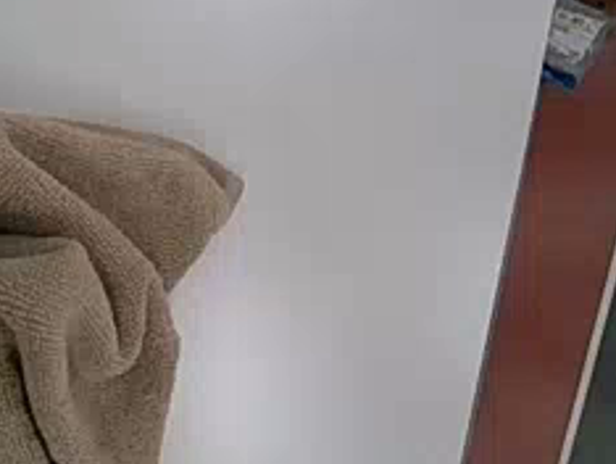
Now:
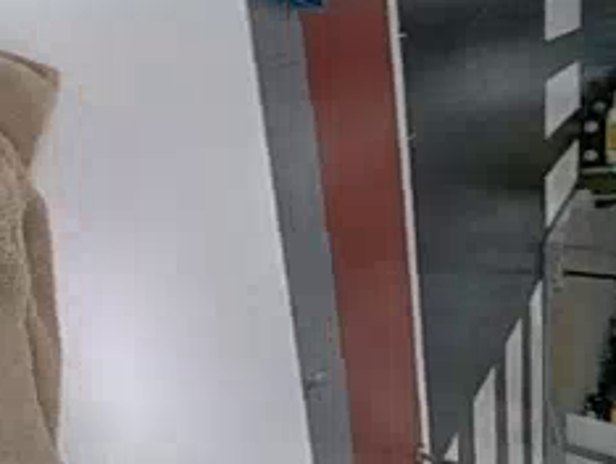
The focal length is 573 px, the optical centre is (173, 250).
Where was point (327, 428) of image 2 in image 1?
out of view
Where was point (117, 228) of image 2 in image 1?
[296, 403]
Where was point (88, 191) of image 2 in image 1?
[279, 361]
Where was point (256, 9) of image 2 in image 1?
hidden
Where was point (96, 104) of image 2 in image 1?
[319, 266]
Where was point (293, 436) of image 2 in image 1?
out of view
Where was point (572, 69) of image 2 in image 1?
out of view
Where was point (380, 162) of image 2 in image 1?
[582, 270]
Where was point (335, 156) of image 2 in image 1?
[530, 253]
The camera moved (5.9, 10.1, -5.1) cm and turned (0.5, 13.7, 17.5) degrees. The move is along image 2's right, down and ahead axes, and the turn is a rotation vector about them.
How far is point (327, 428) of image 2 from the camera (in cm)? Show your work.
Match in image 1: out of view, so can't triangulate
Depth ≈ 243.6 cm
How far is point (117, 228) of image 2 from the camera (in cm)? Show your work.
Match in image 1: (296, 403)
Lens distortion: small
Without the rotation = (296, 403) rotated by (-0.5, -13.7, -17.5) degrees = (199, 381)
Disparity in y = 381 − 228 = 153 px
Pixels from centre = 381 − 250 = 131 px
Depth = (focal length × move down − pixels from centre × move ahead) ÷ disparity = (573 × 10.1 − 131 × (-5.1)) ÷ 153 = (5787.3 − (-668.1)) ÷ 153 = 6455.4 ÷ 153 = 42.2 cm
